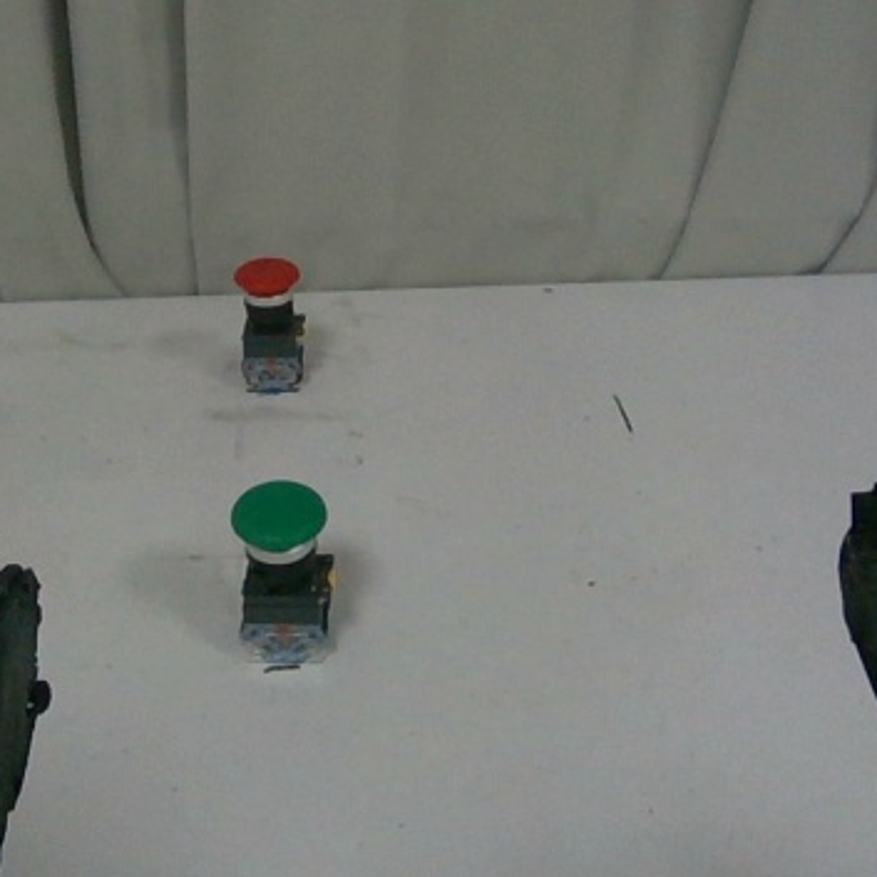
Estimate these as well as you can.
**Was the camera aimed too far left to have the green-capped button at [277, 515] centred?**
no

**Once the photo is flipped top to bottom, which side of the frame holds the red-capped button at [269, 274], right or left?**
left

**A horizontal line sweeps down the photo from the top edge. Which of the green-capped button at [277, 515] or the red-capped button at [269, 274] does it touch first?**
the red-capped button

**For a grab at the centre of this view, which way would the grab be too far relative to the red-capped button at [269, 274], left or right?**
right

